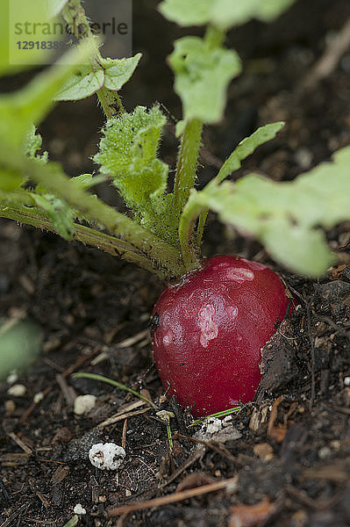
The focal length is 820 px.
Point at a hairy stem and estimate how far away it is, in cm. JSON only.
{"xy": [186, 178], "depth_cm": 15.7}
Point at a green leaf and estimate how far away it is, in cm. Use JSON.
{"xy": [138, 164], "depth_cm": 15.2}
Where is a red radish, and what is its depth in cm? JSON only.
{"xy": [217, 332], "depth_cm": 15.6}
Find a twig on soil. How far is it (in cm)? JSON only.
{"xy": [175, 497], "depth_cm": 14.1}
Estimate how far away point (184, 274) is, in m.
0.17
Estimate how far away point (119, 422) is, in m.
0.17
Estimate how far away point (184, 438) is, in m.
0.16
